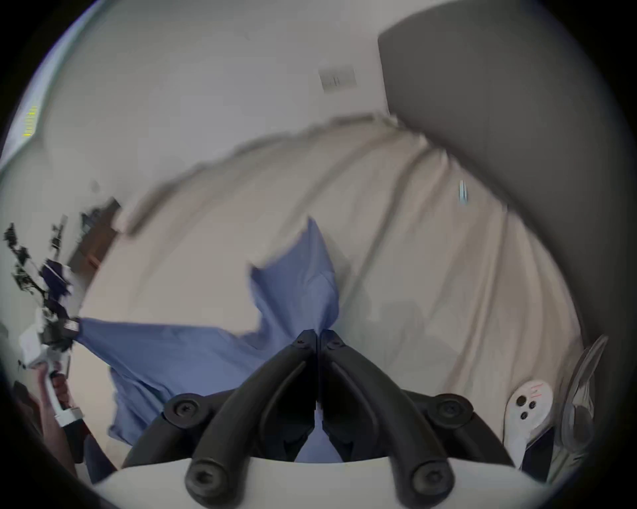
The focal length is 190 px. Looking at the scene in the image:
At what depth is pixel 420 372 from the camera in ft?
0.58

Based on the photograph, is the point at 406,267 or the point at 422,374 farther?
the point at 406,267

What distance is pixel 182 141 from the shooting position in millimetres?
844

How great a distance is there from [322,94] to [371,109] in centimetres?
27.5

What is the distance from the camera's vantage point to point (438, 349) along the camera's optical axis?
18.7cm

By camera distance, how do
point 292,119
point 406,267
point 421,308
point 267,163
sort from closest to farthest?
point 421,308 → point 406,267 → point 267,163 → point 292,119

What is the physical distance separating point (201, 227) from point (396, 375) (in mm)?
620

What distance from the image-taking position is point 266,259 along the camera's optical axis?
35.7 centimetres

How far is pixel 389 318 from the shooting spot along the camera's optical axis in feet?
0.76

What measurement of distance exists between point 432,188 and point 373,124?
0.67 meters

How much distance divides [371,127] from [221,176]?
781 mm

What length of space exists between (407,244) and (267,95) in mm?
1028

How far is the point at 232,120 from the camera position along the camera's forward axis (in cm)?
82.1

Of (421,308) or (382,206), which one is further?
(382,206)

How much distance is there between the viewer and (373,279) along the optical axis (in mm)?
274

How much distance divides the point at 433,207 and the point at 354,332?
0.951 feet

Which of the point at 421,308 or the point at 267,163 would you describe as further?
the point at 267,163

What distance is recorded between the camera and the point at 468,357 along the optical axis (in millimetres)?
166

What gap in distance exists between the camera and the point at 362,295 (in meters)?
0.26

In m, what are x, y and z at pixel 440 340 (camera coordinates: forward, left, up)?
(0.193, -0.156, -0.109)

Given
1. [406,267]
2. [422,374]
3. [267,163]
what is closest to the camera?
[422,374]

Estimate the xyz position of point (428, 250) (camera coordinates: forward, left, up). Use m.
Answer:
(0.278, -0.181, 0.008)

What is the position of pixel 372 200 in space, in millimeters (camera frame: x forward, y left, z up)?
(384, -116, 117)
